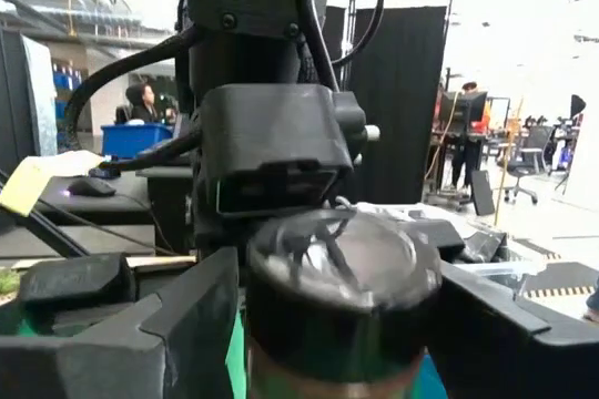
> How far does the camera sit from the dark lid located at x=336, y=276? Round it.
7 cm.
